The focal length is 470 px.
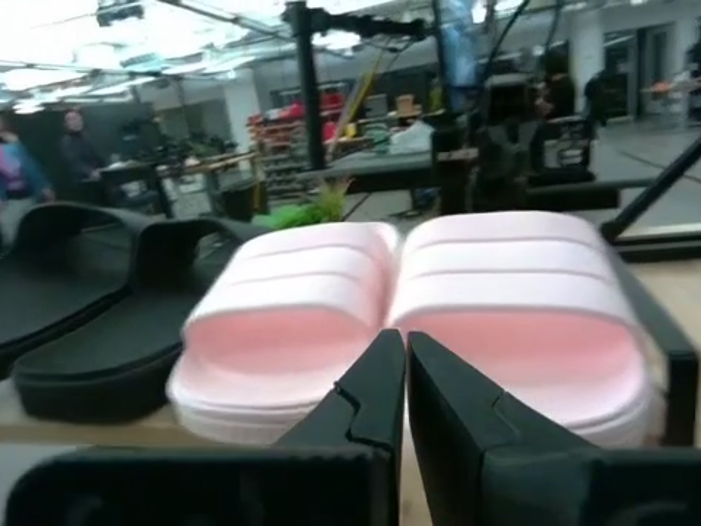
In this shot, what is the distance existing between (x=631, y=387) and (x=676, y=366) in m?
0.017

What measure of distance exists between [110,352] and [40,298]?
0.121 metres

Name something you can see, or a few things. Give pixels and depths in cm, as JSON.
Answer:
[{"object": "pink slides", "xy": [399, 316], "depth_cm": 19.4}]

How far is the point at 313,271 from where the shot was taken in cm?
23.9

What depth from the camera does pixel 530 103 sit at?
1.725ft

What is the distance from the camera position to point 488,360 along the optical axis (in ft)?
0.625

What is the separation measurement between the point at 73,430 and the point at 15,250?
0.684 feet

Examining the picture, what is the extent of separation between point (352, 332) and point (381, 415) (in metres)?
0.153

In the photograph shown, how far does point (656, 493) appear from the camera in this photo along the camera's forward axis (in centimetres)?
3.5

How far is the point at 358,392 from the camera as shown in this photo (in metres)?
0.074

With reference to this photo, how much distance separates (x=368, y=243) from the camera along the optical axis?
25.8cm

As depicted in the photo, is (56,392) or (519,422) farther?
(56,392)

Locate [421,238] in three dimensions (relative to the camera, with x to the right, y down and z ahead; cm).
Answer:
(3.5, -1.2, 23.5)

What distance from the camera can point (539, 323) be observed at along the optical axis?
18.0cm

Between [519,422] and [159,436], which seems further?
[159,436]

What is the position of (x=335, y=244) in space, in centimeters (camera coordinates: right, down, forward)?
(-0.8, -1.0, 25.6)

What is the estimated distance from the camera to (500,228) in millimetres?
231

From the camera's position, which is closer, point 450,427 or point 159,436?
point 450,427
